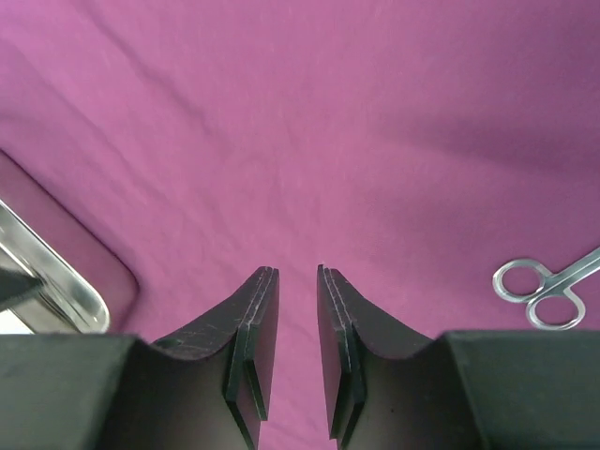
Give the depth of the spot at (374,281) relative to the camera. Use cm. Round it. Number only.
26

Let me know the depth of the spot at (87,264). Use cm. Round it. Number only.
33

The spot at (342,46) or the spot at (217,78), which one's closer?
spot at (342,46)

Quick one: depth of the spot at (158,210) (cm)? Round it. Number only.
32

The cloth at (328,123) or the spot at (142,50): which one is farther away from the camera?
spot at (142,50)

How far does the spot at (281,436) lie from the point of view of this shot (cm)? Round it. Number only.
36

